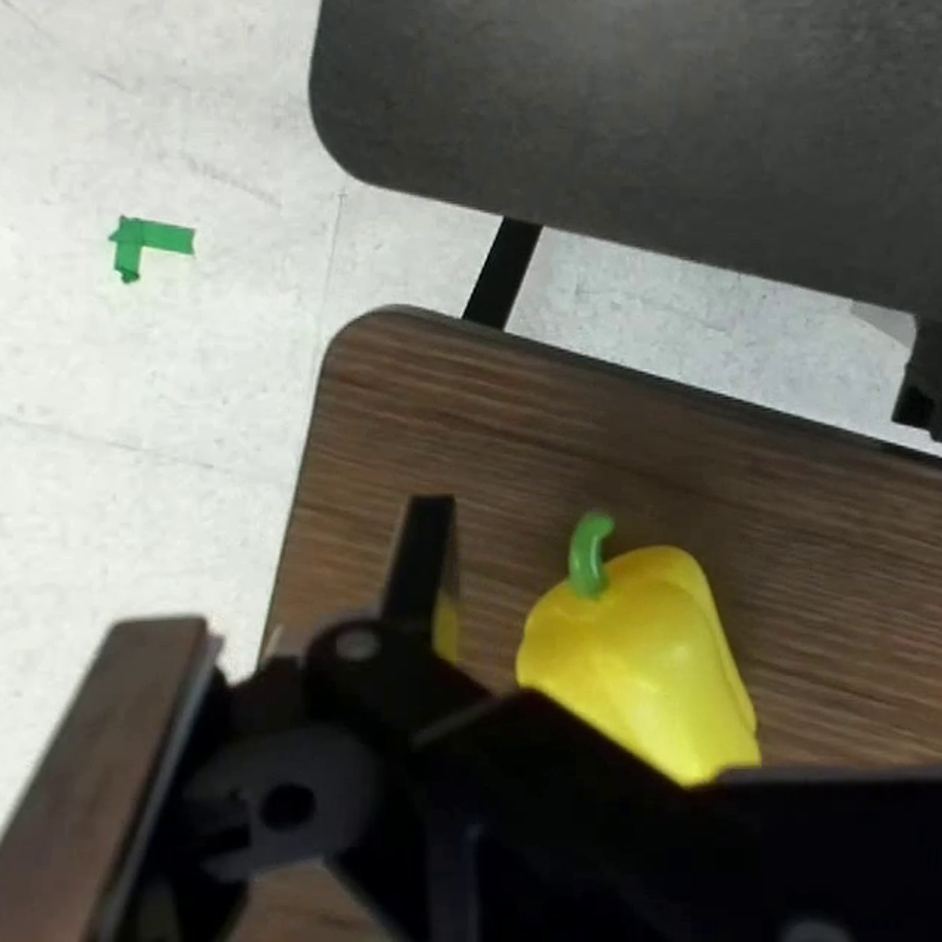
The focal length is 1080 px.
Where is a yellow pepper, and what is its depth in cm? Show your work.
Location: (622, 656)
Endpoints: (554, 588), (754, 712)
Apparent span = √((754 - 554)² + (712 - 588)²) = 235 px
Actual span ≈ 5.3 cm
Depth = focal length × actual span / apparent span = 1080 × 5.3 / 235 = 24.4 cm
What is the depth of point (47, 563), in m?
1.02
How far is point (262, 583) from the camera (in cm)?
100.7
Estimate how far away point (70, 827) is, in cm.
8.3
